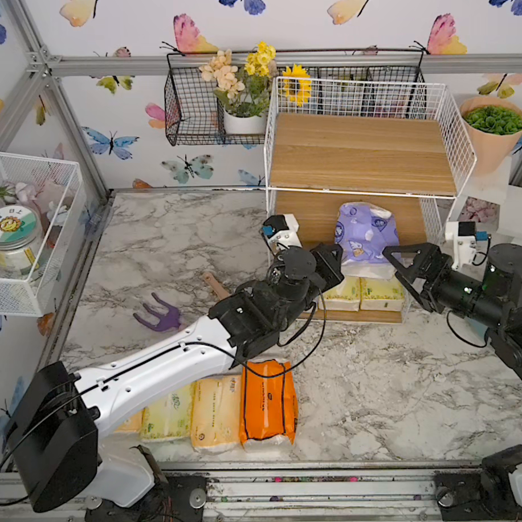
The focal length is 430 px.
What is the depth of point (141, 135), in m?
1.133
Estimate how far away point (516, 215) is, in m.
0.968
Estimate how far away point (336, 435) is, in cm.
82.2
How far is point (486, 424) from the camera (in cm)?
83.7
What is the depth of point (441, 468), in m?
0.800
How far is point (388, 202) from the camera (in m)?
0.868
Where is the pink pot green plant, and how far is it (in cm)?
(496, 130), 85.1 cm
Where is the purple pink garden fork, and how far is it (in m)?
(165, 322), 0.971 m
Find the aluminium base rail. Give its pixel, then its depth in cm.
(301, 496), 76.2 cm
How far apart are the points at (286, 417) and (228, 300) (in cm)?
32.3
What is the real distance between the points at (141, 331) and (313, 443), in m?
0.440
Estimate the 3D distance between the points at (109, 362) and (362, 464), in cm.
55.6
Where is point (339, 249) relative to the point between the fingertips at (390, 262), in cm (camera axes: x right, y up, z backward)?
-8.1, 2.0, -2.6
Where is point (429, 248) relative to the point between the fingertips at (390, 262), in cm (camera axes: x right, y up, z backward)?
3.8, 2.6, 8.8
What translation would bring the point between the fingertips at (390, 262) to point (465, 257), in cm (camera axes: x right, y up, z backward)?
10.5, 1.1, 5.2
